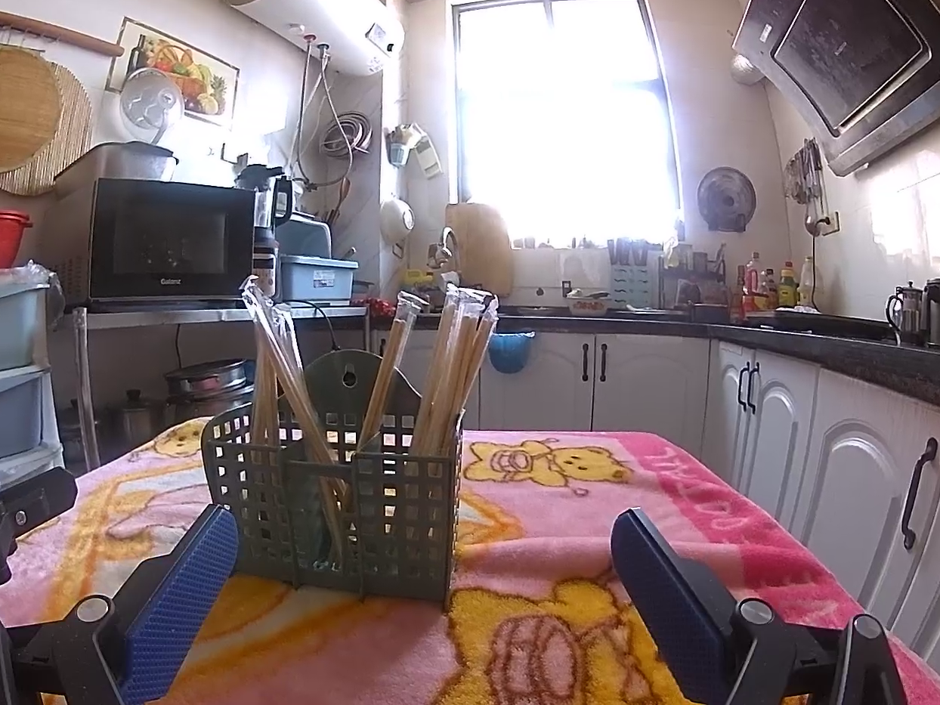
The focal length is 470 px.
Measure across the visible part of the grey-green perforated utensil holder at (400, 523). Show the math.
True size ≈ 17.5 cm
Edge pixels: (316, 586), (345, 350)
Size in the image = √((345 − 316)² + (586 − 350)²) = 238 px
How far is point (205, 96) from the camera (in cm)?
129.1
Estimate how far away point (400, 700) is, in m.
0.197
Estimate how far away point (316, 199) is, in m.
1.968
